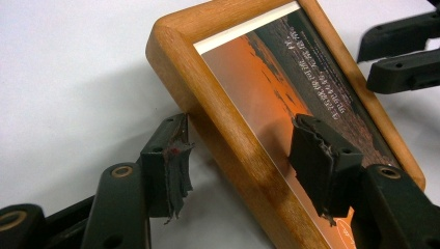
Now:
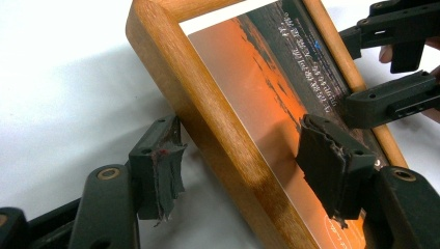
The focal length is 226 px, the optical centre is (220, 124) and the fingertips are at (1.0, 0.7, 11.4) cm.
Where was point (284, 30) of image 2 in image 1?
[290, 43]
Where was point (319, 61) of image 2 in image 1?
[325, 71]
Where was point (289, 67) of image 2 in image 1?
[296, 78]
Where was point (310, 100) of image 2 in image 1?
[318, 109]
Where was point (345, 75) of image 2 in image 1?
[351, 82]
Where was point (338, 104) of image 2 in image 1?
[346, 110]
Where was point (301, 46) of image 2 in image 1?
[307, 57]
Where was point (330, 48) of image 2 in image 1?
[336, 57]
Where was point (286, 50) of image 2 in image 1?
[293, 62]
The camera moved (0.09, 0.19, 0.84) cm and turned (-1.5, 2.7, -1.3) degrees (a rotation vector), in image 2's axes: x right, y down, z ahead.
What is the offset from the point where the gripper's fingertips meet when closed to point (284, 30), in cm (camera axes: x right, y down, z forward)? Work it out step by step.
Same point in image 1: (290, 43)
Lens distortion: small
Corrected for the turn = (290, 43) rotated by (1.5, -2.7, 1.3) degrees = (281, 39)
Shift in y = 39 - 30 = 9 px, too small to triangulate
Estimated depth ≈ 12.4 cm
Right of the camera = (x - centre x) * depth / focal length = (284 - 220) * 12.4 / 226 = 3.5 cm
Down from the camera = (y - centre y) * depth / focal length = (30 - 124) * 12.4 / 226 = -5.2 cm
Offset = (right, down, depth) - fingertips = (3.5, -5.2, 12.4) - (1.0, 0.7, 11.4) = (2.5, -5.9, 1.0) cm
Would the fingertips close on that exact spot? no
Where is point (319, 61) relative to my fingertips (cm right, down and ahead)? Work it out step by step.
Same point in image 1: (325, 71)
Lens distortion: small
Corrected for the turn = (325, 71) rotated by (1.5, -2.7, 1.3) degrees = (314, 68)
Shift in y = 68 - 61 = 7 px, too small to triangulate
Estimated depth ≈ 13.5 cm
Right of the camera = (x - centre x) * depth / focal length = (319 - 220) * 13.5 / 226 = 5.9 cm
Down from the camera = (y - centre y) * depth / focal length = (61 - 124) * 13.5 / 226 = -3.8 cm
Offset = (right, down, depth) - fingertips = (5.9, -3.8, 13.5) - (1.0, 0.7, 11.4) = (4.9, -4.5, 2.1) cm
Would the fingertips close on that exact spot? no
